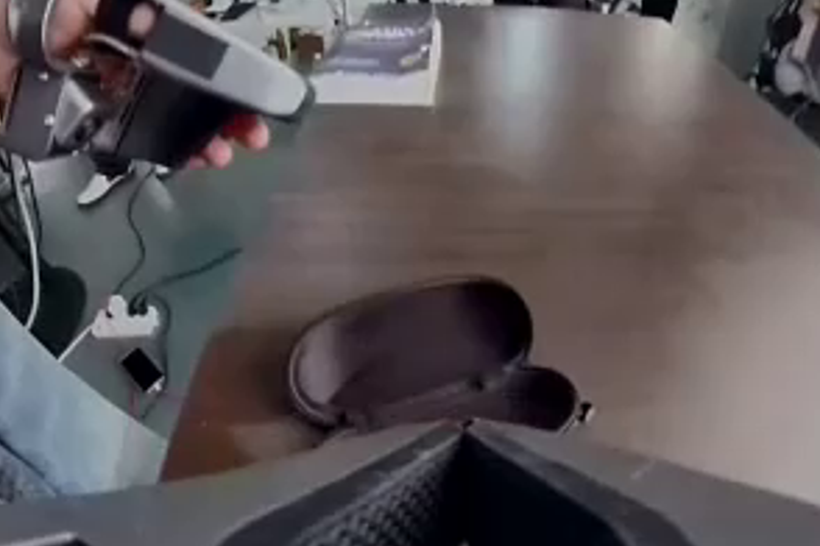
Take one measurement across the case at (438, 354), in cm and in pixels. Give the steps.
Real span ≈ 16.3 cm
Endpoints: (288, 357), (527, 353)
Apparent span = √((527 − 288)² + (357 − 353)²) = 239 px
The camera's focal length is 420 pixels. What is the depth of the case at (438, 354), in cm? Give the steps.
Distance = focal length × real span / apparent span = 420 × 16.3 / 239 = 28.6 cm
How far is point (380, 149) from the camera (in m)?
0.499
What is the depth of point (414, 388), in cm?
27.6
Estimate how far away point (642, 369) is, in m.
0.300
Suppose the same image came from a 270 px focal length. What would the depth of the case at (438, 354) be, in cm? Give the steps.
Distance = focal length × real span / apparent span = 270 × 16.3 / 239 = 18.4 cm
